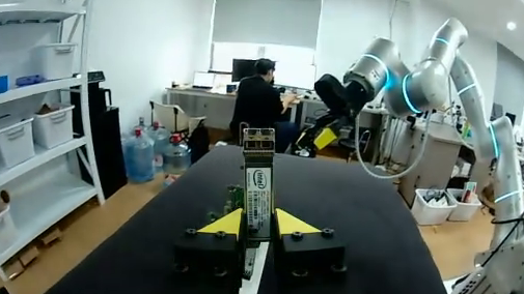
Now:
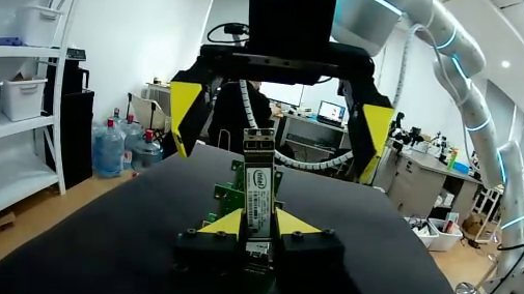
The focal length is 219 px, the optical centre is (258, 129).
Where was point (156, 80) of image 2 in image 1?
[174, 84]
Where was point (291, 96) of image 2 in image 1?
[305, 81]
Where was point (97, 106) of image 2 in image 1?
[122, 118]
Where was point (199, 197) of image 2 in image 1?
[225, 190]
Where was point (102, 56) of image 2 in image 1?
[120, 73]
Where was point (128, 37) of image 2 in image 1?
[140, 50]
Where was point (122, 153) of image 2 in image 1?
[153, 158]
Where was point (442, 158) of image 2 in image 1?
[458, 127]
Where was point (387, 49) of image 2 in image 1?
[392, 21]
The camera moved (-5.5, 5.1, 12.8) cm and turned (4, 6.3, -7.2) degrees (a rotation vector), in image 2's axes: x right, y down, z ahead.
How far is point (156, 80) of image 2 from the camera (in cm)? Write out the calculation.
Same point in image 1: (174, 84)
Lens distortion: too large to triangulate
Depth ≈ 262.1 cm
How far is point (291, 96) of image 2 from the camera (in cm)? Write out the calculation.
Same point in image 1: (305, 81)
Lens distortion: small
With the camera's turn undone = (305, 81) rotated by (-4, -6.3, 7.2) degrees = (284, 102)
Parallax in x = 284 − 291 = -7 px, too small to triangulate
Depth ≈ 288.2 cm
